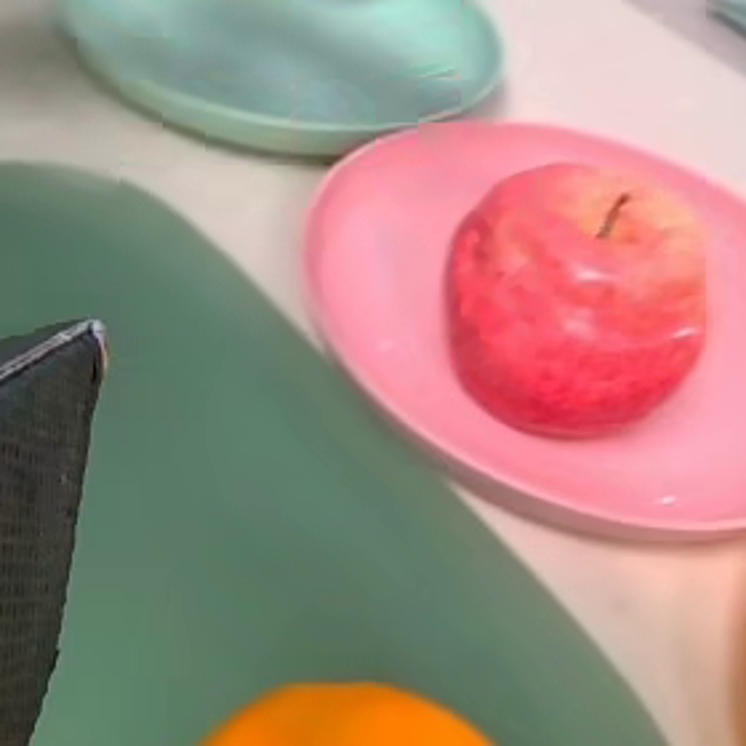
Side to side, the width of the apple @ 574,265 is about 7.6 centimetres.
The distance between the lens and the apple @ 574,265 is 28.2 centimetres.
